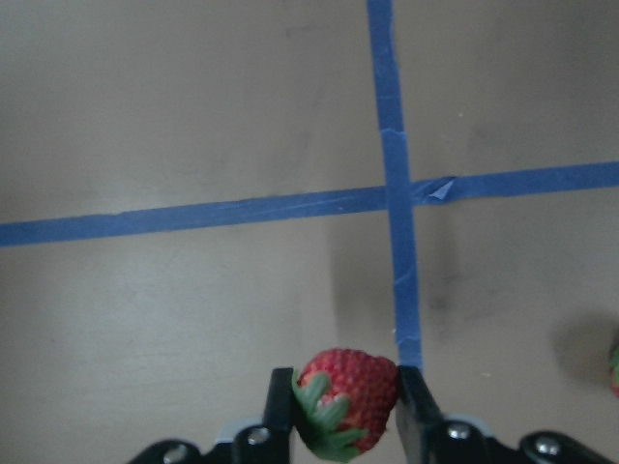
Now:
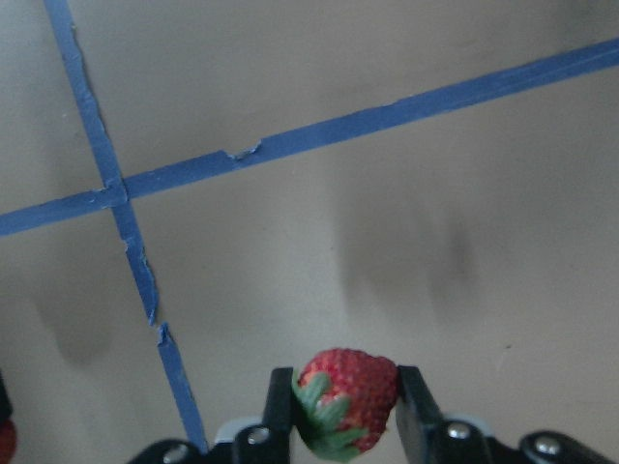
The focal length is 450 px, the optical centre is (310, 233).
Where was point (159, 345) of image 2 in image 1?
out of view
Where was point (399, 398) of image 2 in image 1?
on the gripper
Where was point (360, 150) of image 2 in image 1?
[84, 252]
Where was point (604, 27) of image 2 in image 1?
[311, 180]
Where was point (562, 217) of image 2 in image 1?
[265, 342]
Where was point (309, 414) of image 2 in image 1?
moved
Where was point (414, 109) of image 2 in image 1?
[138, 223]
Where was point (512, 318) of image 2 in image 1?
[215, 428]
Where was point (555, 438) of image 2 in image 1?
on the gripper
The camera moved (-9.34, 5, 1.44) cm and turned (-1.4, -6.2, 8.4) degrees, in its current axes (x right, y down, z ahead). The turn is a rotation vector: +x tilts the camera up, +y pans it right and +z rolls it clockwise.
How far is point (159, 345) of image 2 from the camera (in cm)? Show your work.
Match in image 1: out of view, so can't triangulate
Estimated depth: about 21.2 cm
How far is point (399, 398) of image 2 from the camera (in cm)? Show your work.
Match in image 1: it moves with the camera, so can't triangulate
Estimated depth: about 14.8 cm
